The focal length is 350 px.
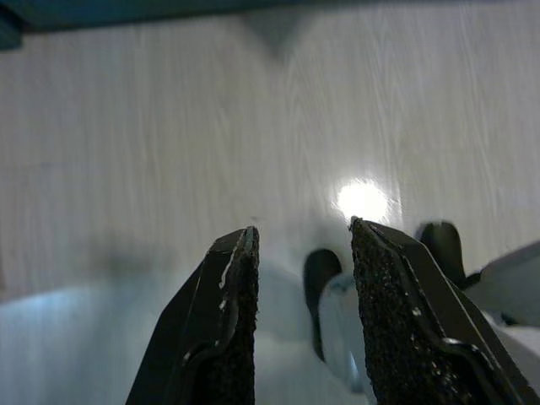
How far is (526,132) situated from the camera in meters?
0.646

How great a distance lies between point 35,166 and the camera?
60.3 centimetres

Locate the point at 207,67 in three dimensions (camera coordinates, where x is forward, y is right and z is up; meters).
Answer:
(0.626, -0.119, 0.247)

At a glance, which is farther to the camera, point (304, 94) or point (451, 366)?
point (304, 94)

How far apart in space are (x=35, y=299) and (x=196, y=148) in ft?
1.259

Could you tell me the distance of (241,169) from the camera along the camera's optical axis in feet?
2.021

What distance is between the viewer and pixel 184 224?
608mm

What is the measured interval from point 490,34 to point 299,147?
438mm

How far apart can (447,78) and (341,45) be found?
212 mm

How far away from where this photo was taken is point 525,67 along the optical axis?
25.86 inches

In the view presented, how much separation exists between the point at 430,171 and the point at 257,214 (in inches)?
12.94

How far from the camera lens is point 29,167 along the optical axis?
60.2 centimetres

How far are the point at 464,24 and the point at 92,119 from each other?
2.367 ft

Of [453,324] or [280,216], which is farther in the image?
[280,216]

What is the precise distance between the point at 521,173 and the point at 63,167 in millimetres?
839

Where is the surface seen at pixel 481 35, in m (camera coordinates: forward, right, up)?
(0.657, 0.404, 0.323)

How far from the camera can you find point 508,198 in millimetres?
636

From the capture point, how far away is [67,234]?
600mm

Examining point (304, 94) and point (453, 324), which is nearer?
point (453, 324)

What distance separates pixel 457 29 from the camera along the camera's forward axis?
656 millimetres

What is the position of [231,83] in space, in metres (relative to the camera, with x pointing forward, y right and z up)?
(0.625, -0.074, 0.218)
